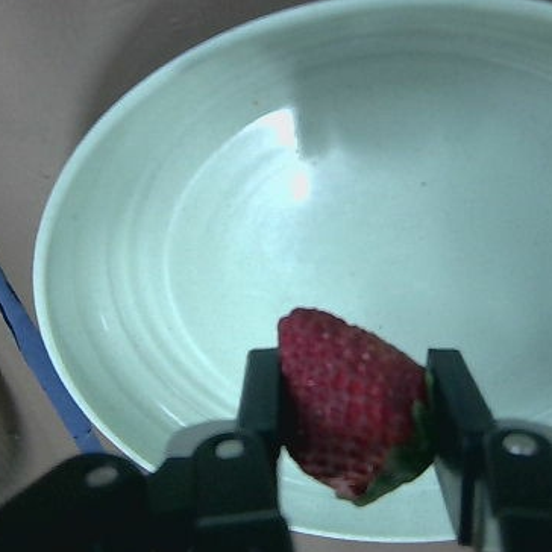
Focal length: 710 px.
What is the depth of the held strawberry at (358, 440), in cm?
13.7
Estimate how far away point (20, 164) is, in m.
0.193
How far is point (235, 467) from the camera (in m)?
0.105
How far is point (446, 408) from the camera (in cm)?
12.9
